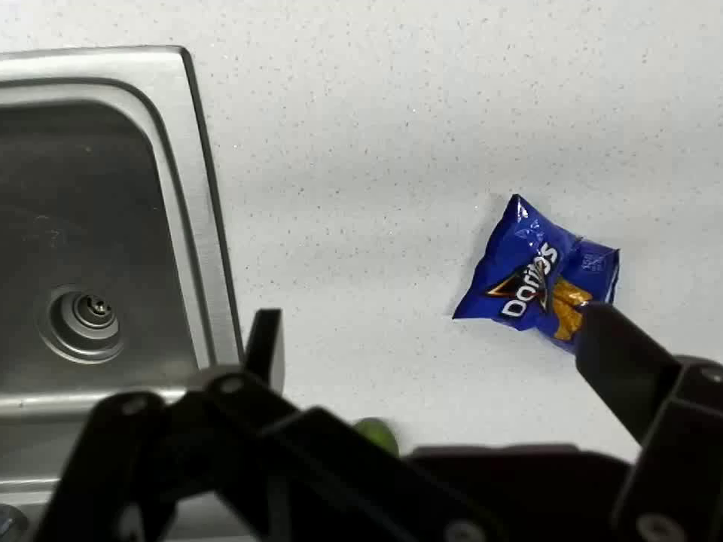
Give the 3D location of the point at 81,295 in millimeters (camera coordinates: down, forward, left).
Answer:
(31, 679, 356)

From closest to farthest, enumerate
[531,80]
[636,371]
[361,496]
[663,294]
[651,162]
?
[361,496], [636,371], [531,80], [651,162], [663,294]

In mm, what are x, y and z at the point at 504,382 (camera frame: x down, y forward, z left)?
(116, 583, -148)

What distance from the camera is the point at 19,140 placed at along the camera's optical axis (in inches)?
22.32

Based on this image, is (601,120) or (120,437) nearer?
(120,437)

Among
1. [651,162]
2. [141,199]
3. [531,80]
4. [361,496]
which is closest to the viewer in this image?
[361,496]

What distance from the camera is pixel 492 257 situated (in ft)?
1.57

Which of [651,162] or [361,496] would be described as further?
[651,162]

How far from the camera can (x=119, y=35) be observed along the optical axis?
415 millimetres

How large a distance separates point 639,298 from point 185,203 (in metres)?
0.44

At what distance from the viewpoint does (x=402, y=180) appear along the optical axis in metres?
0.48

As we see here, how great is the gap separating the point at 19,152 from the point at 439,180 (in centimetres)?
45.0

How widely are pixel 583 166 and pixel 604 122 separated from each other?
3.9 centimetres

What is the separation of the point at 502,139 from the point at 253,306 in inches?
10.71

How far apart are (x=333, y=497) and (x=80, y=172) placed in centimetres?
60.6

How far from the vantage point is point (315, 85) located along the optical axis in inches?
17.36

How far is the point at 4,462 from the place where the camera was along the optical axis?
2.132 ft

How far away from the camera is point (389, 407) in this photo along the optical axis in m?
0.59

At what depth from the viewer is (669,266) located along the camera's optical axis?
0.53 m

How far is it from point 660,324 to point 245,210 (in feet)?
1.37

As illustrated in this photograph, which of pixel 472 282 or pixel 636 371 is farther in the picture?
pixel 472 282

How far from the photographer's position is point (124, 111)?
0.44m

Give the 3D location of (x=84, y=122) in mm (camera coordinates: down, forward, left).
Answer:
(-157, 562, 292)
